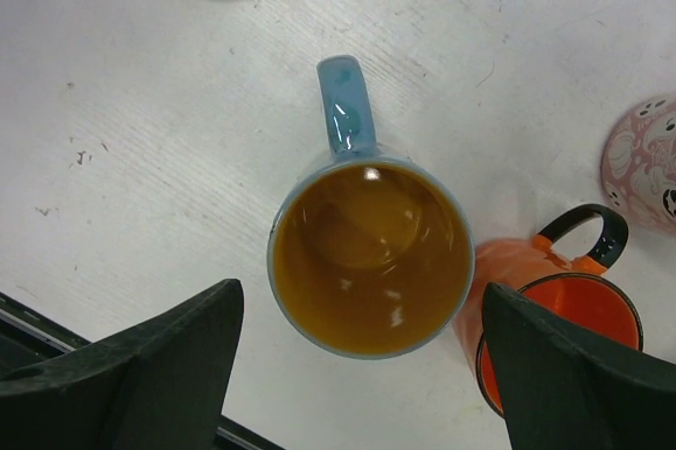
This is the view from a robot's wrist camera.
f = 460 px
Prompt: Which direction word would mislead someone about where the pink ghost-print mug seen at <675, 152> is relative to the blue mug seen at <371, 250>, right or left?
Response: Left.

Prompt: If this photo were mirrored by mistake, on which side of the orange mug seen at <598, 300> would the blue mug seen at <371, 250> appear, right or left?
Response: Right.

